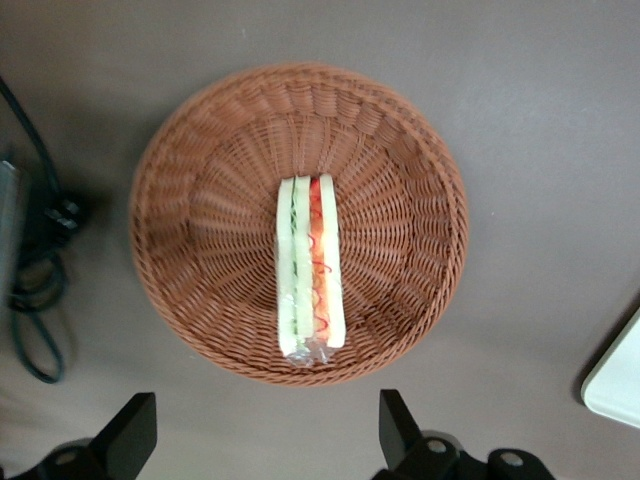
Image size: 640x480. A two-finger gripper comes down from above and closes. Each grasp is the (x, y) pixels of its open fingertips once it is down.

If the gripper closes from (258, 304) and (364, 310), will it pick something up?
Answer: Yes

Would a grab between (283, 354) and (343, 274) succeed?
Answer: No

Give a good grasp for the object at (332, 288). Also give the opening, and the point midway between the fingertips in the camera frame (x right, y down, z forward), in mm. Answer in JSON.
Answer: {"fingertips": [[256, 299], [364, 296]], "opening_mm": 85, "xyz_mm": [-10, 42, 304]}

